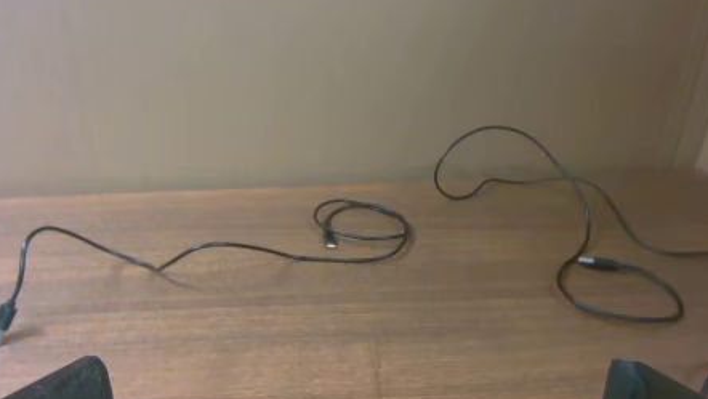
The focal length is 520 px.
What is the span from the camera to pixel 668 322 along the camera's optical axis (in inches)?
15.76

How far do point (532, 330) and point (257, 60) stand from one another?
399mm

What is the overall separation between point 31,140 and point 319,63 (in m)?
0.339

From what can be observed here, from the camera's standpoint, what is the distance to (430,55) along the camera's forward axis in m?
0.596

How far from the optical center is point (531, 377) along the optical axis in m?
0.350

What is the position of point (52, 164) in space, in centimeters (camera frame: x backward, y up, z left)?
(-60.8, 4.1, 35.1)

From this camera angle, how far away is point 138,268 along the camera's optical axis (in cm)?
47.6

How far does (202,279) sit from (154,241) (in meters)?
0.091

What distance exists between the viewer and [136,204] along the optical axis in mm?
591

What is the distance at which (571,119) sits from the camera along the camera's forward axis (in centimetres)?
64.7

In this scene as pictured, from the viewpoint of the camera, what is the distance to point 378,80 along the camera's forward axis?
1.979ft

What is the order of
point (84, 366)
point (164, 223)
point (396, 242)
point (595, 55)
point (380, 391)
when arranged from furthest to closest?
1. point (595, 55)
2. point (164, 223)
3. point (396, 242)
4. point (380, 391)
5. point (84, 366)

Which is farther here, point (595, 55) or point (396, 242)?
point (595, 55)

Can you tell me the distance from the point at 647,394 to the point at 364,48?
1.780 feet

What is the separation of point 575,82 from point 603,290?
0.974 feet

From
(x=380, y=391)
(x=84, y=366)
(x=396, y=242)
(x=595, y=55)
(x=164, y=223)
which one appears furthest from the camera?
(x=595, y=55)

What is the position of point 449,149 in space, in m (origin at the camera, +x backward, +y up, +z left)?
(-0.649, 0.062, -0.120)

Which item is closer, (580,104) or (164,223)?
(164,223)

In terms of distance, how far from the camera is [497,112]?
634 mm

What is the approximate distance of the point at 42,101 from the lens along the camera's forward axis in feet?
1.890

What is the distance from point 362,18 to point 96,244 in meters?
0.362

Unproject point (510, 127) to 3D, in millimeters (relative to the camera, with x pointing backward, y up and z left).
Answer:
(-644, 90, -195)

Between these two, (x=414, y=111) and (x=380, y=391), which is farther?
(x=414, y=111)
